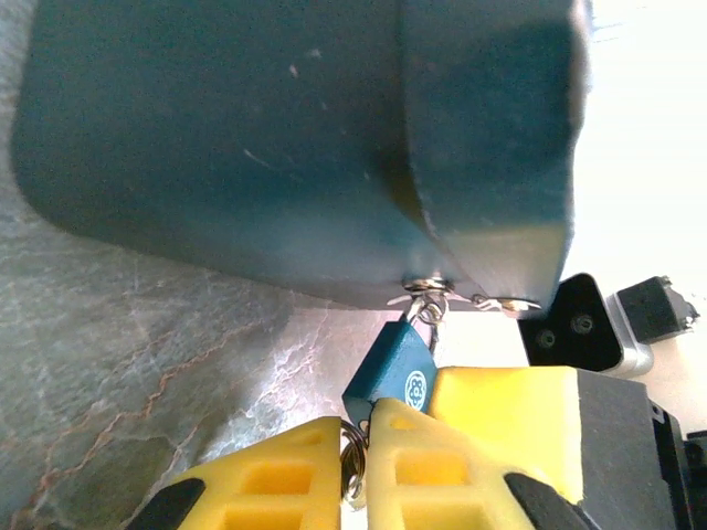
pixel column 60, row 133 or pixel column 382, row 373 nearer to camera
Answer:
pixel column 60, row 133
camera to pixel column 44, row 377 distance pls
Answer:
6.7 cm
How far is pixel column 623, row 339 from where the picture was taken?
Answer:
16.9 cm
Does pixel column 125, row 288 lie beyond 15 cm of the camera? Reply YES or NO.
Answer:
NO
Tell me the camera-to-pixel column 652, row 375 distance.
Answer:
17.1 cm
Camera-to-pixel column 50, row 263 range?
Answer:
6.8 cm
